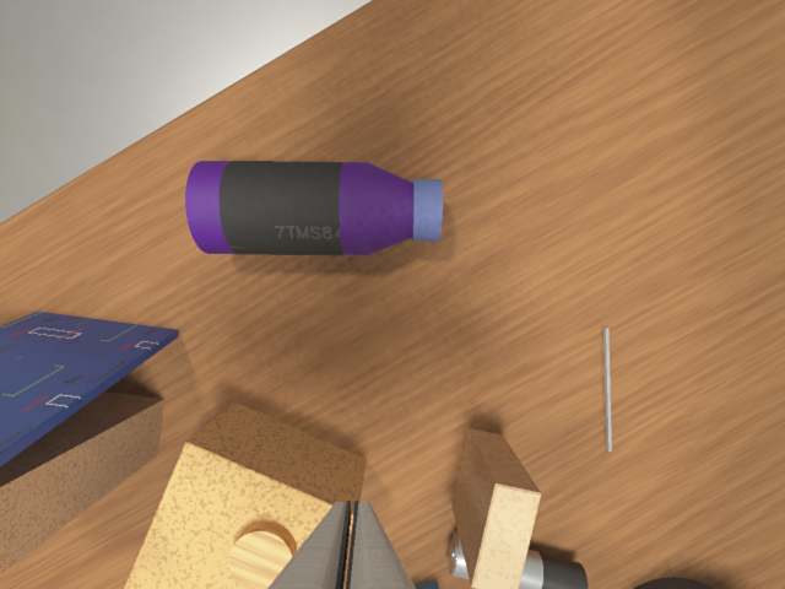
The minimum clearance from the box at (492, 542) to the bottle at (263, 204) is 4.1 inches.
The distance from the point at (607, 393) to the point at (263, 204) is 8.0 inches.
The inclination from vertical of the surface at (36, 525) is 0°.
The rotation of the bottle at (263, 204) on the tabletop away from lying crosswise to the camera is 1°.
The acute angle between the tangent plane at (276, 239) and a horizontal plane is 48°.
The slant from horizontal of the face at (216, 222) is 25°.
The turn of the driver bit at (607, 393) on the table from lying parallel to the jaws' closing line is 88°.
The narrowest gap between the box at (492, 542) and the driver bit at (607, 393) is 2.2 inches.
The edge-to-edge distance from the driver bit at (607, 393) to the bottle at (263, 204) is 4.1 inches.
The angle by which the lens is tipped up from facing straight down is 3°.
